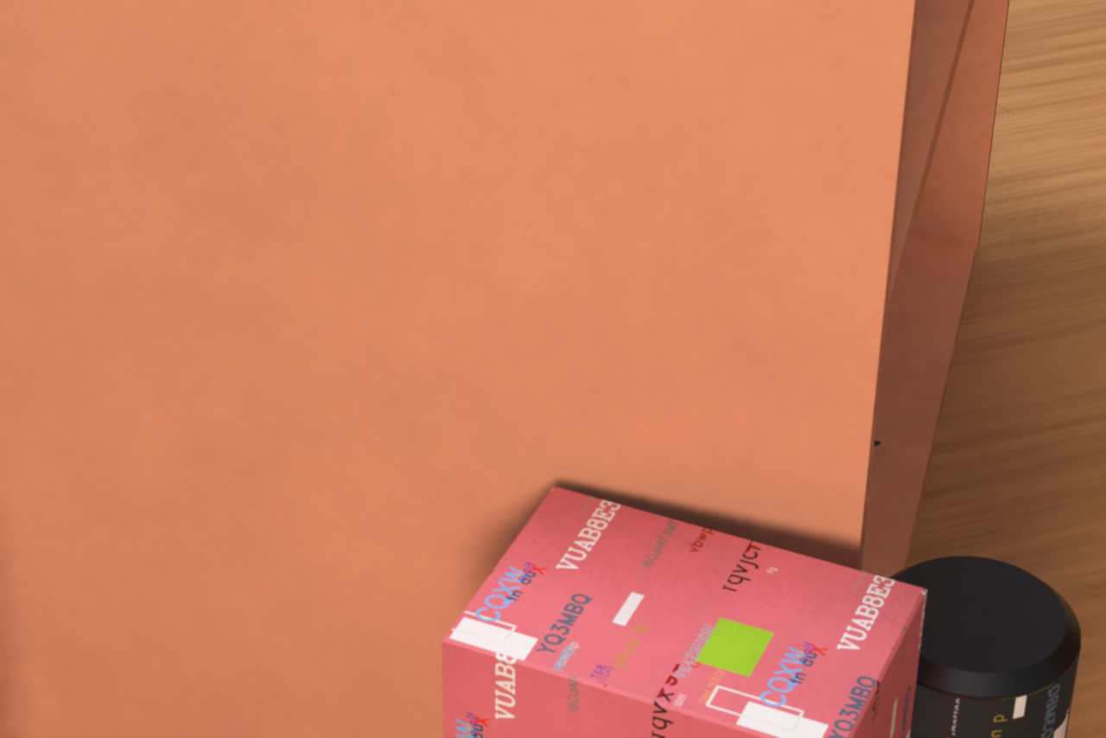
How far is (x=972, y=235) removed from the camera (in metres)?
1.035

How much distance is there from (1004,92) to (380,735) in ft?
1.767

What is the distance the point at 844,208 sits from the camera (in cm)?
60.0

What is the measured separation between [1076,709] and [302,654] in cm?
25.8

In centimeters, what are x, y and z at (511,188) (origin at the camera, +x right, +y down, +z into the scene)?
(-1.0, -4.2, 61.8)

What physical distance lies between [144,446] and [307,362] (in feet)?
0.187

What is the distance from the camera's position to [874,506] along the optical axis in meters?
0.897

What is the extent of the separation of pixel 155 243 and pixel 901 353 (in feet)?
1.281

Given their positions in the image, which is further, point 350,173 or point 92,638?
point 92,638

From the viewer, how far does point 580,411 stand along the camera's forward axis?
650 millimetres

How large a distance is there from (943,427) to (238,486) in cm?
34.3

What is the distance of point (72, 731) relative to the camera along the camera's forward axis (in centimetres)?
75.7

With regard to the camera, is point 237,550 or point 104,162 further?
point 237,550

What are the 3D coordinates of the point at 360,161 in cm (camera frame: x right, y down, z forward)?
(-4.5, -4.9, 62.4)

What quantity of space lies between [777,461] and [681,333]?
0.041 metres

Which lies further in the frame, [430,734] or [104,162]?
[430,734]

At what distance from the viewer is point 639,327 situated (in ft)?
2.071

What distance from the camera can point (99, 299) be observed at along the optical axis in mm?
667

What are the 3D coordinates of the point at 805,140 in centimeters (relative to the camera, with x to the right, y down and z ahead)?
(5.6, -5.1, 59.2)

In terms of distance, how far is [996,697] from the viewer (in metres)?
0.642

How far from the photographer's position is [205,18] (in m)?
0.613
